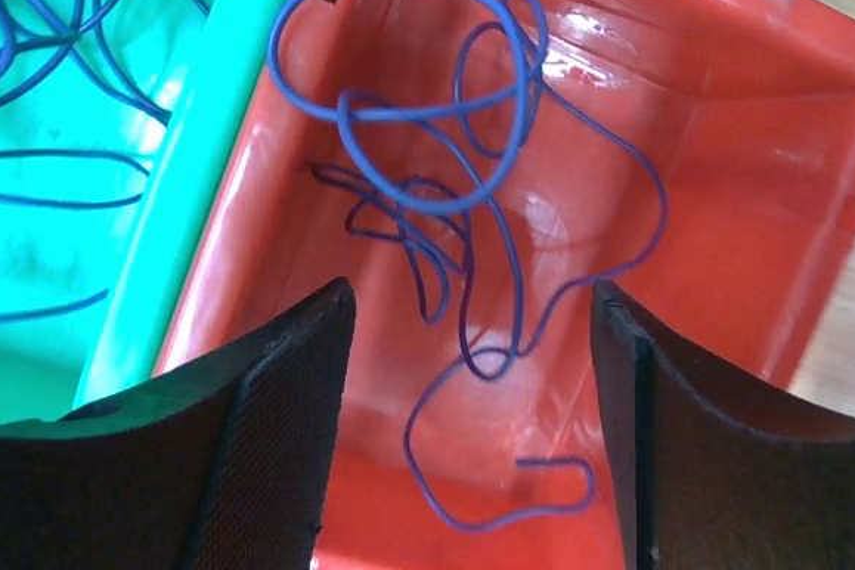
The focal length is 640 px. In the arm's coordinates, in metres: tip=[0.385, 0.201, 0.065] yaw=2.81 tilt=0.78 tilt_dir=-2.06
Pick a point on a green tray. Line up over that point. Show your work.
Green tray: pixel (24, 238)
Spot straight below the gripper: (456, 262)
Offset right in the image ≈ -0.120 m
Offset up in the image ≈ 0.010 m
Image right, in the arm's axes = (cos(yaw), sin(yaw)) = (cos(2.81), sin(2.81)) = (-0.946, 0.326)
Image up, in the arm's axes = (-sin(yaw), cos(yaw)) = (-0.326, -0.946)
Move = offset right · image right + offset up · image up = -0.120 · (-0.946, 0.326) + 0.010 · (-0.326, -0.946) = (0.110, -0.049) m
New position = tip + move = (0.385, 0.201) + (0.110, -0.049) = (0.495, 0.152) m
Length of the move = √(0.110² + (-0.049)²) = 0.120 m
Lined up already (within 0.02 m)? 0.120 ≥ 0.02, so no
